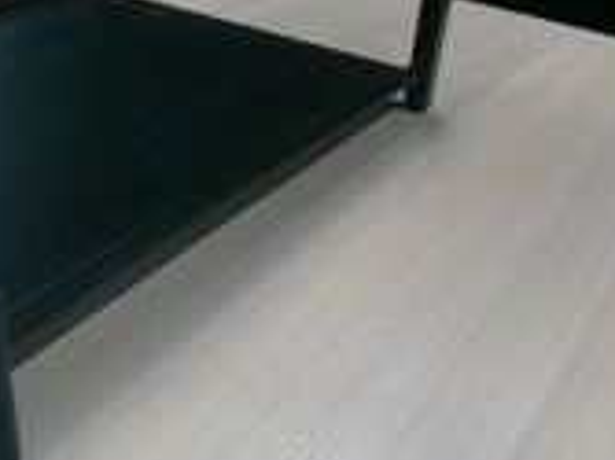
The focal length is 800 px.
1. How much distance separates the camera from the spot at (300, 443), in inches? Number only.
7.8
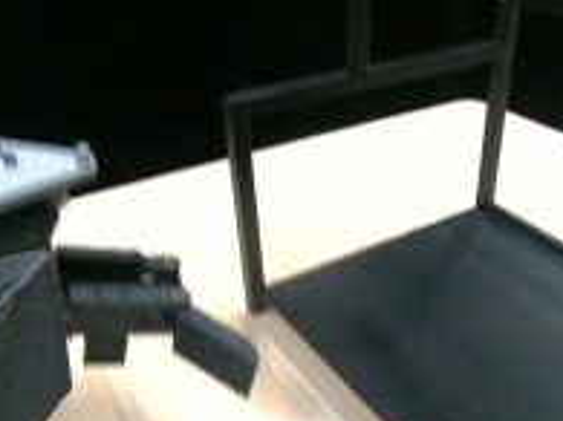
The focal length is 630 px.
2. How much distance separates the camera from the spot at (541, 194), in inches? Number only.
21.4
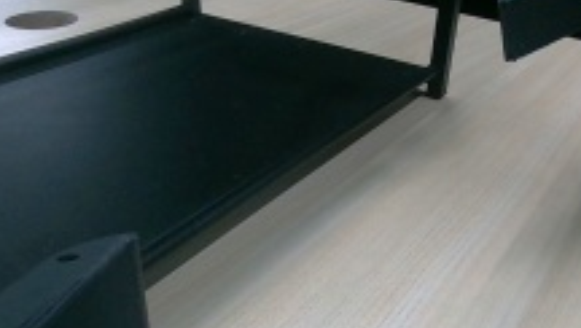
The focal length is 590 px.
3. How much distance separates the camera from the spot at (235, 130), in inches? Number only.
12.2
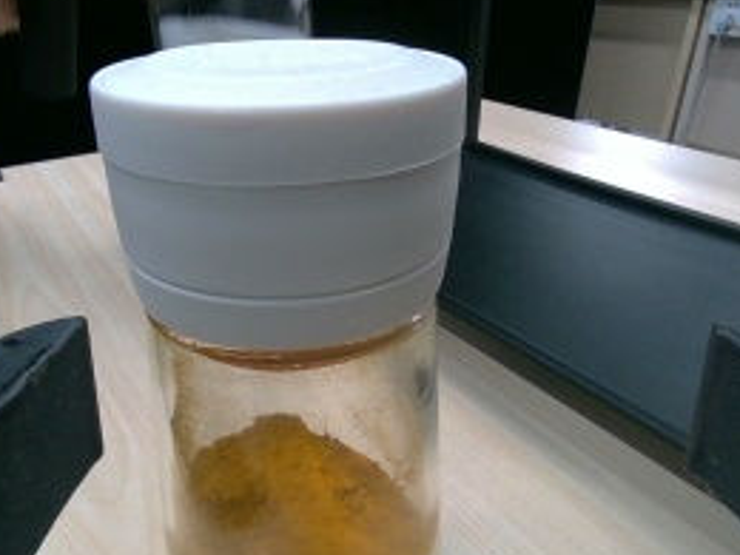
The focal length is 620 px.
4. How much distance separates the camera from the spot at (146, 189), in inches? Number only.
3.6
